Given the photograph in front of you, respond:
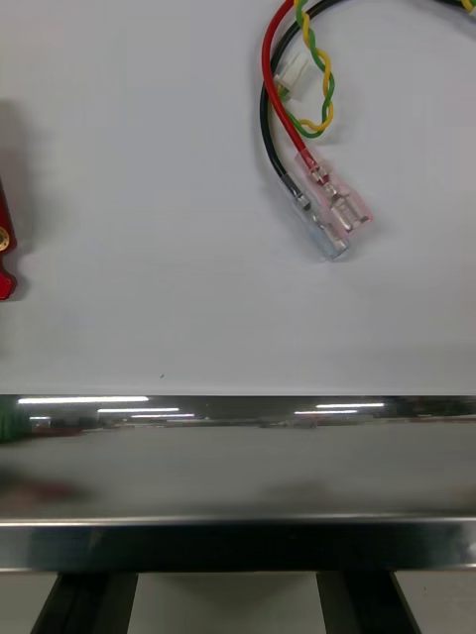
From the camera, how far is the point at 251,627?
0.108 meters

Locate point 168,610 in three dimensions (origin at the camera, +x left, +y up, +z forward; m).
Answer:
(0.017, -0.082, 0.108)

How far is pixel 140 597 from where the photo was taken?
108 millimetres

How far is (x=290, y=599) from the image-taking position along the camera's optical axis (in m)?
0.107

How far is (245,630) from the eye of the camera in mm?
108

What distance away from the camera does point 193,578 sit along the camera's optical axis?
10.7cm

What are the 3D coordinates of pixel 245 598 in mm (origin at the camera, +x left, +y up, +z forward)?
(-4, -78, 107)

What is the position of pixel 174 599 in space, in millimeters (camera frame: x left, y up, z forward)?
(15, -79, 108)

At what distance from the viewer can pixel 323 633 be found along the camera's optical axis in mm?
108

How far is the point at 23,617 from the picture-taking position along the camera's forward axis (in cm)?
10.9

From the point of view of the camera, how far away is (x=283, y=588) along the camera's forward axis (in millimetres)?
107

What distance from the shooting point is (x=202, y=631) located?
0.108 metres
